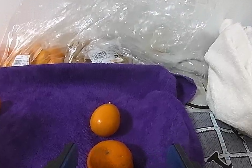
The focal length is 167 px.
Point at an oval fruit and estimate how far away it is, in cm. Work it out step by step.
Position in the image: (104, 120)
Opposite edges: (90, 120), (120, 120)
Size in pixels = 120 - 90 = 30 px
Physical size ≈ 3.3 cm
Distance = focal length × physical size / size in pixels = 167 × 3.3 / 30 = 18.4 cm
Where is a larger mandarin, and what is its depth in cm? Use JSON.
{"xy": [110, 161], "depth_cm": 13.0}
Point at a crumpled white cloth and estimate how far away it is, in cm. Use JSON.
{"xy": [247, 86], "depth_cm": 15.4}
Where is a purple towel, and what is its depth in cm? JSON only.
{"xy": [55, 92], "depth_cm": 24.1}
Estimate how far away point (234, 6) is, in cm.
28.6
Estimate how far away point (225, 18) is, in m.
0.310
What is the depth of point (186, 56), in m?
0.292
